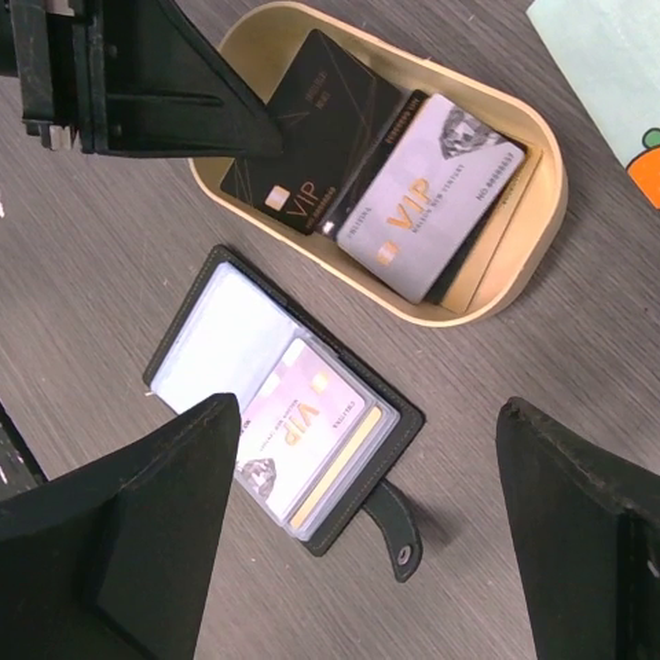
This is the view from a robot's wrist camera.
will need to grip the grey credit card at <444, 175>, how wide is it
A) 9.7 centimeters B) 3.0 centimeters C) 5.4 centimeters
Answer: C
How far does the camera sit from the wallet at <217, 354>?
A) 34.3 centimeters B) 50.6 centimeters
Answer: A
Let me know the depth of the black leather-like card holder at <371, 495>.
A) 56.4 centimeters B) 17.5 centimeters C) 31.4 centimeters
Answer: C
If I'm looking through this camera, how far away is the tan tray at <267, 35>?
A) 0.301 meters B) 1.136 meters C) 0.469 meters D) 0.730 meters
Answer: A
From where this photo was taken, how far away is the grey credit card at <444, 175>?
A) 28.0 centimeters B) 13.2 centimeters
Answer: A
